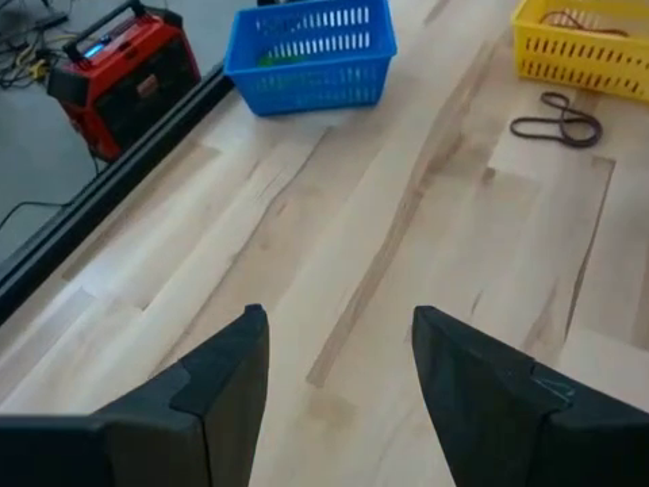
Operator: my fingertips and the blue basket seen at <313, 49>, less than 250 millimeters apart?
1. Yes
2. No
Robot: 2
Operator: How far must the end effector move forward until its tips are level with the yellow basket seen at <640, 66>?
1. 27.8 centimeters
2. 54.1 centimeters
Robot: 1
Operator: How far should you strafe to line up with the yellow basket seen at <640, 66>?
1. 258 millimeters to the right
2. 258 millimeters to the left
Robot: 1
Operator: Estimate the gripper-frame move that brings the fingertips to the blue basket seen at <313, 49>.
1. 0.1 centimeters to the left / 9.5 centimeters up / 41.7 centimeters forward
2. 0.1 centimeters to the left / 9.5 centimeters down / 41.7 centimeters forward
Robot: 1
